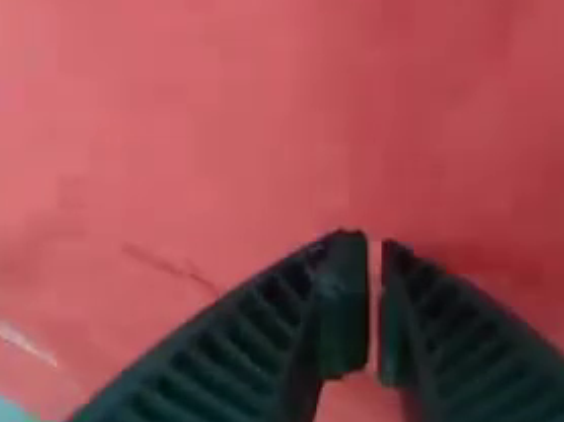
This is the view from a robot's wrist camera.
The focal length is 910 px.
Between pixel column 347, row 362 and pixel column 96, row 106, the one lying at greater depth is pixel column 96, row 106.
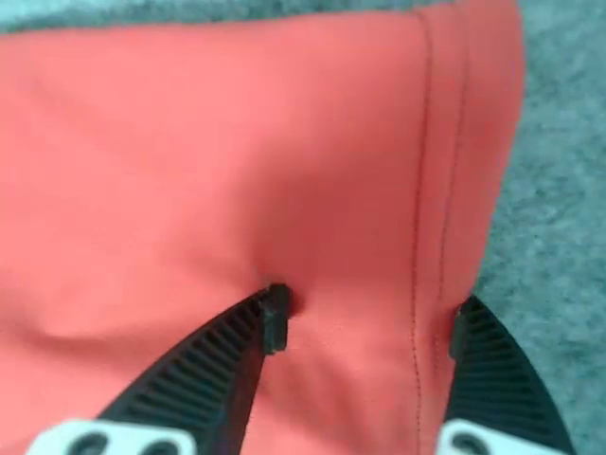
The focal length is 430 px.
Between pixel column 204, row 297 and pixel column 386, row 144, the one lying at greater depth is pixel column 204, row 297.
